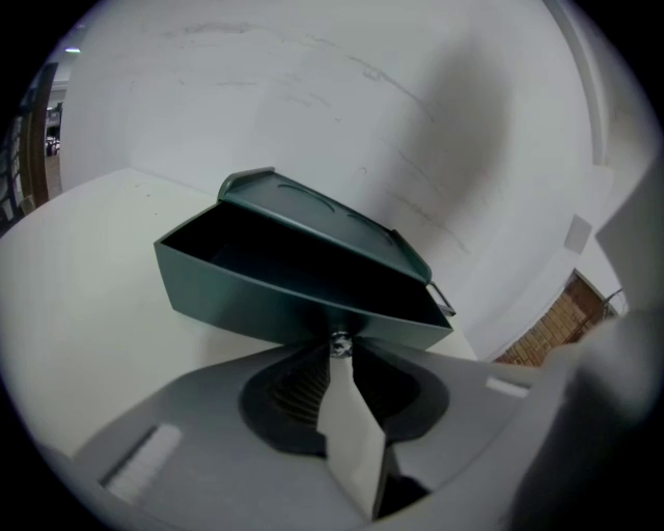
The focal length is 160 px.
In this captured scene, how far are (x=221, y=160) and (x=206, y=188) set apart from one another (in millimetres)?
54

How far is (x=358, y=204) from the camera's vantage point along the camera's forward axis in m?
0.251

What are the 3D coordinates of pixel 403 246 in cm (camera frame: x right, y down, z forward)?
(10.9, -2.9, 23.4)

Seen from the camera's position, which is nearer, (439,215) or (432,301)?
(432,301)

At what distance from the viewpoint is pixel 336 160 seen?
0.678 ft

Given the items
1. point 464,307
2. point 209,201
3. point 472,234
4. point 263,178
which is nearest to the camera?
point 263,178

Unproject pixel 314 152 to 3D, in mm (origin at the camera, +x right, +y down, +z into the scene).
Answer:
(-27, -162, 198)

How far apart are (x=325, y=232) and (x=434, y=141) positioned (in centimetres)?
25.1

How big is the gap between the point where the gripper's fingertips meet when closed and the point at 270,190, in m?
0.156

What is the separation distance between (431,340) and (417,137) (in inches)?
11.27

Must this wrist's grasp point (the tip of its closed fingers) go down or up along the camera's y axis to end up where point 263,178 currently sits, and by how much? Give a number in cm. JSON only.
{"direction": "up", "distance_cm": 15.7}

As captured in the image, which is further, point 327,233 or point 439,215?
point 439,215

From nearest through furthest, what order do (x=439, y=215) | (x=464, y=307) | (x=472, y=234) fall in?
(x=439, y=215), (x=472, y=234), (x=464, y=307)

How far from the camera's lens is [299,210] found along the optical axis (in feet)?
0.484

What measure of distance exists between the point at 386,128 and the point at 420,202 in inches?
5.61

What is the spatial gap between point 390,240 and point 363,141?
0.510ft

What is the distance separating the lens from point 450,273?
37.9cm

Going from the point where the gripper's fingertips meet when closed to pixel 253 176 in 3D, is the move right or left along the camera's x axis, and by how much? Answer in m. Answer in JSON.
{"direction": "left", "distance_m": 0.092}

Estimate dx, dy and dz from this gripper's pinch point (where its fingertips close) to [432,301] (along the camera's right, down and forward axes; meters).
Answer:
(0.101, -0.013, 0.044)

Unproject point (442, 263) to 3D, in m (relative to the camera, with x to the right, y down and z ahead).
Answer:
(0.277, -0.002, 0.353)

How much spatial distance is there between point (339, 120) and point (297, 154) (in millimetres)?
77

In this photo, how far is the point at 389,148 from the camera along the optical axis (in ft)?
0.659

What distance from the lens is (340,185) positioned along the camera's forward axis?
23.0 centimetres

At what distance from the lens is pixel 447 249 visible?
1.075 ft

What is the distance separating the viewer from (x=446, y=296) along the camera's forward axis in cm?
43.8

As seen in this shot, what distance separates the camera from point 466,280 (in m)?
0.410
